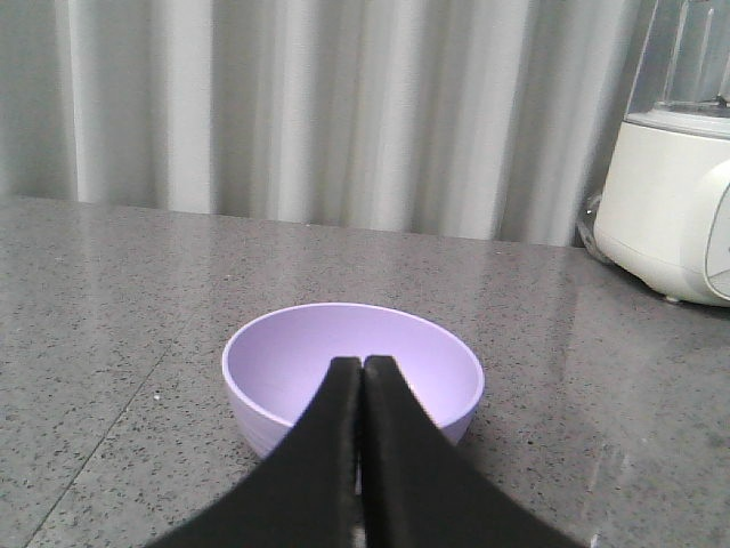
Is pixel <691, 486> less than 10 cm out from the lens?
no
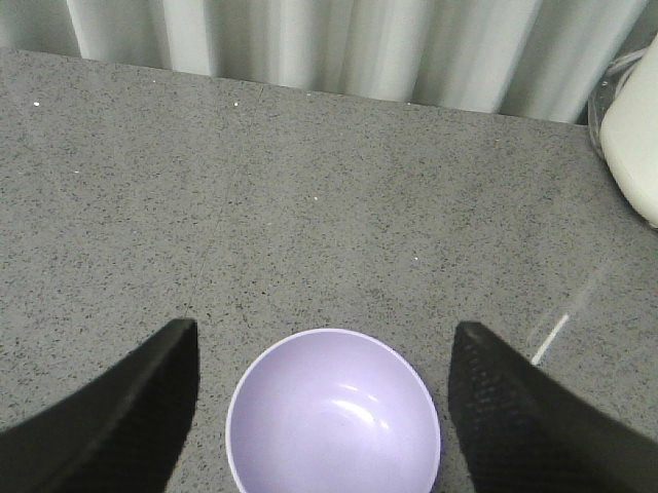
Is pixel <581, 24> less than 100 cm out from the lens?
yes
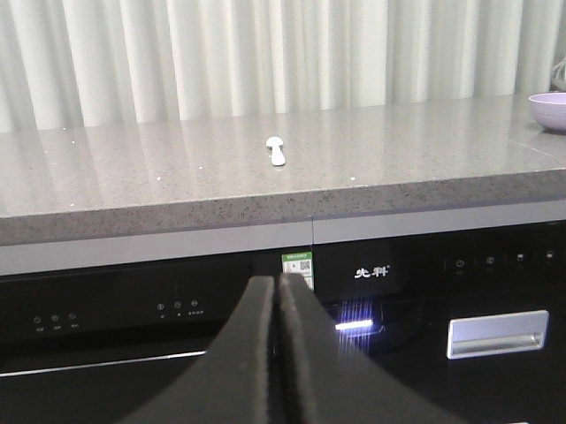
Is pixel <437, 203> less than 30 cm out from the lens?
no
